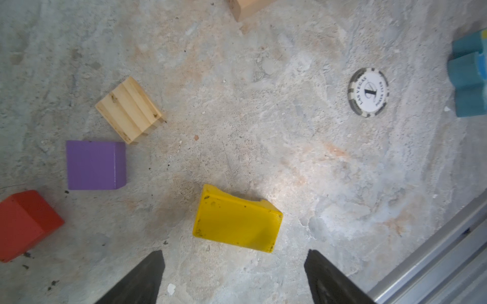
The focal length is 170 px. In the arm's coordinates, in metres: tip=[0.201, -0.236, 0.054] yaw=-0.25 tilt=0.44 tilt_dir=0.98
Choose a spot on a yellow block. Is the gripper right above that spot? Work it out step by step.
Yellow block: at (237, 218)
Going straight down, the gripper lands at: (228, 240)
Offset right in the image ~ 0.007 m
Offset up in the image ~ 0.014 m
Image right, in the arm's axes = (cos(yaw), sin(yaw)) = (cos(-0.25), sin(-0.25)) = (0.969, -0.247)
Image up, in the arm's axes = (-sin(yaw), cos(yaw)) = (0.247, 0.969)
Move = offset right * image right + offset up * image up = 0.007 * (0.969, -0.247) + 0.014 * (0.247, 0.969) = (0.010, 0.012) m
New position = tip + move = (0.201, -0.236) + (0.010, 0.012) = (0.211, -0.224) m
Length of the move = sqrt(0.010**2 + 0.012**2) = 0.016 m
Lined up (within 0.02 m)? 0.016 < 0.02, so yes
